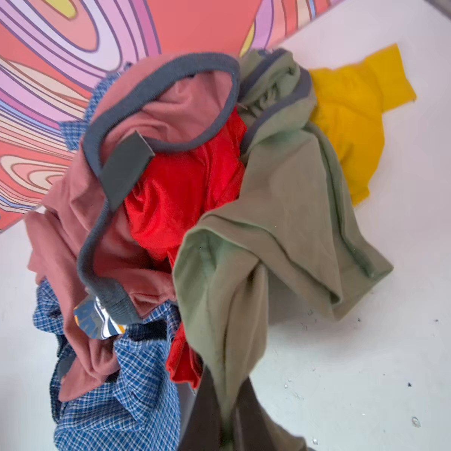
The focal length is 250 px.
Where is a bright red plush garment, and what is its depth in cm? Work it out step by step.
Position in the image: (189, 182)
Edge pixels: (135, 240), (244, 125)
Span in pixels = sqrt((244 - 135)^2 + (240 - 125)^2) = 158 px
True span: about 13.2 cm
Distance from the camera = focal length * true span / span in pixels = 250 * 13.2 / 158 = 20.9 cm
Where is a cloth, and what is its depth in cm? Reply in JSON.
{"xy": [362, 90], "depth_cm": 27.8}
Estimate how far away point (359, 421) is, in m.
0.202
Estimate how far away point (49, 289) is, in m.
0.302
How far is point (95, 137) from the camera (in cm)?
18.8
